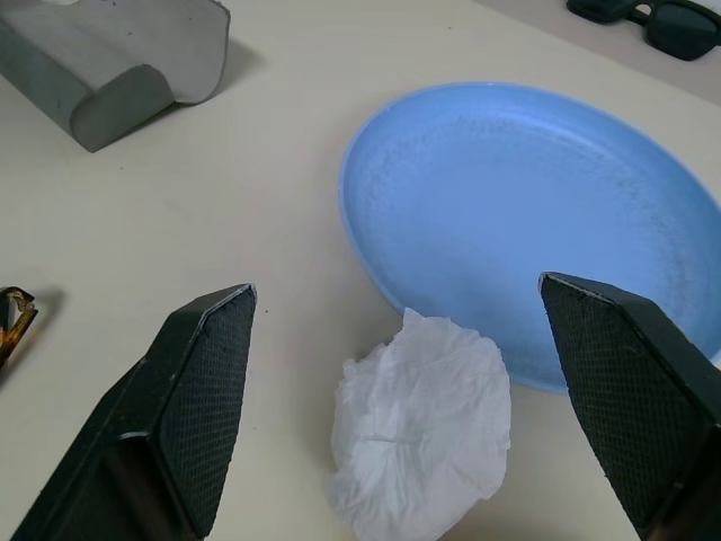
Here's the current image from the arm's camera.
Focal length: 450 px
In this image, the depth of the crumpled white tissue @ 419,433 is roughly 13 centimeters.
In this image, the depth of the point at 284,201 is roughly 23 centimeters.
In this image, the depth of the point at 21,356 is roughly 17 centimeters.
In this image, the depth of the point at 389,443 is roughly 13 centimeters.
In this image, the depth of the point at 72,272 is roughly 19 centimeters.
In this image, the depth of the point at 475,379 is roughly 14 centimeters.
